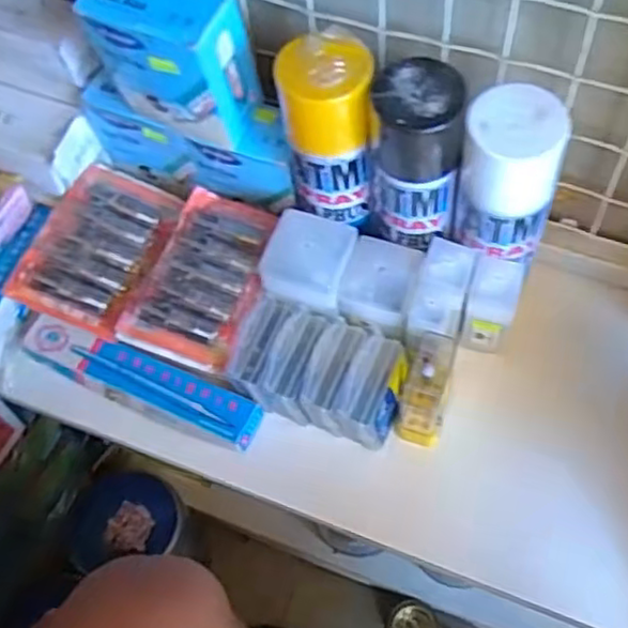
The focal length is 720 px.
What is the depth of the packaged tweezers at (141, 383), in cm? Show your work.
Edges: (25, 331), (258, 429)
True span across the line of sight ~ 20.3 cm
Apparent span = sqrt((258 - 25)**2 + (429 - 331)**2) = 253 px
Depth = focal length * true span / apparent span = 720 * 20.3 / 253 = 57.8 cm
